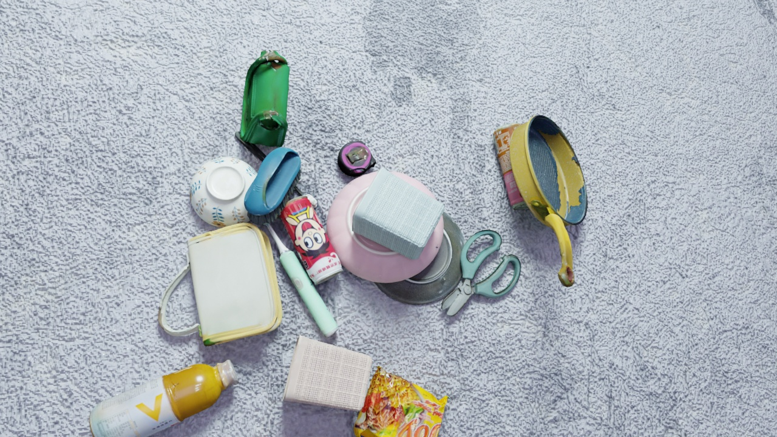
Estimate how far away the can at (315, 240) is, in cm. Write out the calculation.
Opposite edges: (292, 198), (328, 280)
Physical size across the line of sight ~ 14.0 cm
Size in the image = sqrt((328 - 292)**2 + (280 - 198)**2) = 90 px
Focal length ~ 560 px
Depth = focal length * physical size / size in the image = 560 * 14.0 / 90 = 87.1 cm
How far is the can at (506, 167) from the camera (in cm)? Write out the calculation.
Opposite edges: (506, 125), (513, 209)
Physical size across the line of sight ~ 14.9 cm
Size in the image = sqrt((513 - 506)**2 + (209 - 125)**2) = 84 px
Depth = focal length * physical size / size in the image = 560 * 14.9 / 84 = 99.3 cm
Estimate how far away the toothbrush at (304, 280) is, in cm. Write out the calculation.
Opposite edges: (266, 223), (332, 334)
Physical size across the line of sight ~ 20.2 cm
Size in the image = sqrt((332 - 266)**2 + (334 - 223)**2) = 129 px
Depth = focal length * physical size / size in the image = 560 * 20.2 / 129 = 87.7 cm
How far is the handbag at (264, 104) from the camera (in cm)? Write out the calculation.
Opposite edges: (272, 50), (263, 145)
Physical size across the line of sight ~ 15.1 cm
Size in the image = sqrt((272 - 263)**2 + (145 - 50)**2) = 95 px
Depth = focal length * physical size / size in the image = 560 * 15.1 / 95 = 89.0 cm
